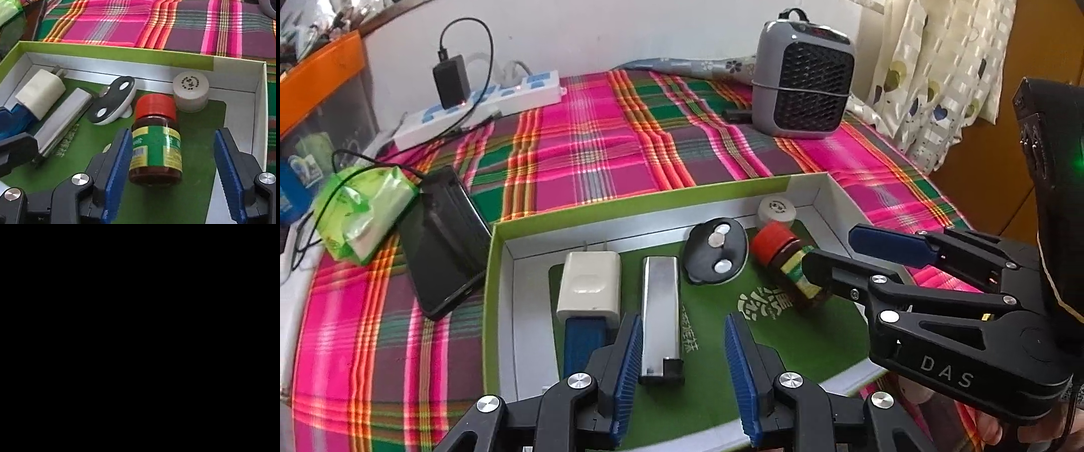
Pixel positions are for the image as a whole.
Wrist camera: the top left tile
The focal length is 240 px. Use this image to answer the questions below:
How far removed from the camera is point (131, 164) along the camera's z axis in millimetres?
132

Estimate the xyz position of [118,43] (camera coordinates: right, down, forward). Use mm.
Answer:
(-21, -71, 238)

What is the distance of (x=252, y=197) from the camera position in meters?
0.072

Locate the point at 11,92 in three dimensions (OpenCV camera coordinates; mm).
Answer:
(-137, -15, 228)

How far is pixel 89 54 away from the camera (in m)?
0.198

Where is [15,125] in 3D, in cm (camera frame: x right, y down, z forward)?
(-10.6, 1.5, 18.3)

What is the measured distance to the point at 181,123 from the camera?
0.168 metres

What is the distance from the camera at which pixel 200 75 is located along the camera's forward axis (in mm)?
164

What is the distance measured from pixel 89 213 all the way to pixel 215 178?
0.307ft

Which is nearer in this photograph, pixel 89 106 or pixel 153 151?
pixel 153 151

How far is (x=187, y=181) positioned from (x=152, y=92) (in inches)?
3.07

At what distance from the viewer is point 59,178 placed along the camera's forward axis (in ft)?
0.542

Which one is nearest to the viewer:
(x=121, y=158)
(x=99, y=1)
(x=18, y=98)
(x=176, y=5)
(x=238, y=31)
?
(x=121, y=158)

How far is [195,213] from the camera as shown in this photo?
132 mm

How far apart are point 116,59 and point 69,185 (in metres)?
0.130

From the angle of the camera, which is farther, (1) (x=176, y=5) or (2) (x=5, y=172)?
(1) (x=176, y=5)

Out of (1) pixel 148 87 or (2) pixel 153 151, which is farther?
(1) pixel 148 87

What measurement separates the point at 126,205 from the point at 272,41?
0.639ft

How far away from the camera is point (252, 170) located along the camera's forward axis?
0.084m

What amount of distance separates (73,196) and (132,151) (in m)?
0.048

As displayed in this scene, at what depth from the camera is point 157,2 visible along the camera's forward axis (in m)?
0.263

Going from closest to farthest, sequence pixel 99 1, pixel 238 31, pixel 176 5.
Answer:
pixel 238 31, pixel 176 5, pixel 99 1

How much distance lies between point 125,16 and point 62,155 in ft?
0.580
